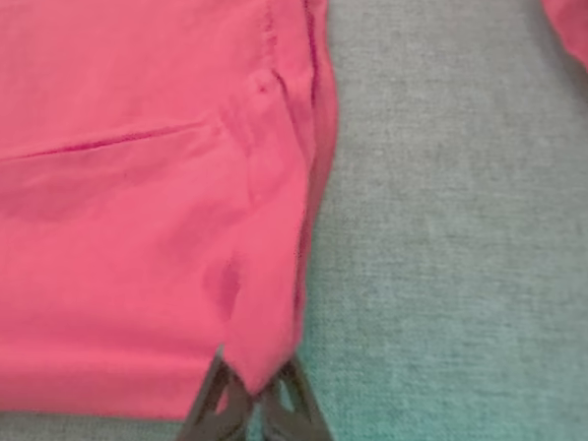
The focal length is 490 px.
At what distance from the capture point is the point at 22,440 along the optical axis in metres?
0.102

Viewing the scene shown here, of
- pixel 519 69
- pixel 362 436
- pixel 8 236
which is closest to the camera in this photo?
pixel 362 436

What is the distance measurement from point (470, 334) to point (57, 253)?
108 millimetres

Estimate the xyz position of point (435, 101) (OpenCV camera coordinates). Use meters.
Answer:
(0.042, -0.035, 0.160)

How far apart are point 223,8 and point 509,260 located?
13.2 cm

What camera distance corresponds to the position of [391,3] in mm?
192

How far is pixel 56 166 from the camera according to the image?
14.3 centimetres

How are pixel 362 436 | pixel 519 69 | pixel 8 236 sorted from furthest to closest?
pixel 519 69, pixel 8 236, pixel 362 436

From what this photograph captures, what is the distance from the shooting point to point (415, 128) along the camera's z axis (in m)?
0.153

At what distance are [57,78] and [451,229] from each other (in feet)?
0.455

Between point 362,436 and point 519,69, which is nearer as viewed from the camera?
point 362,436

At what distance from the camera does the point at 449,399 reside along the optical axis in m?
0.107

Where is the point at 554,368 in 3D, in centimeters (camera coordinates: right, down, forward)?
(5.9, 3.4, 11.1)

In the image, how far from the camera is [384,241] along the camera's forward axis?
0.130 meters

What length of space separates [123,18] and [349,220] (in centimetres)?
12.2

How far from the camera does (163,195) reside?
135 mm

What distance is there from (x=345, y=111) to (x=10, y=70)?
11.9cm

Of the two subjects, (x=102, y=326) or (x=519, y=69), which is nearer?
(x=102, y=326)

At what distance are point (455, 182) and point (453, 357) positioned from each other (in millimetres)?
51

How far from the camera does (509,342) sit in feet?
0.376

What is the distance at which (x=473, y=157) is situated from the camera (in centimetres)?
14.6

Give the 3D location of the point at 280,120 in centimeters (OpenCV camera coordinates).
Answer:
(-0.4, -2.7, 14.3)

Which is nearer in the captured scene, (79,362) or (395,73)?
(79,362)
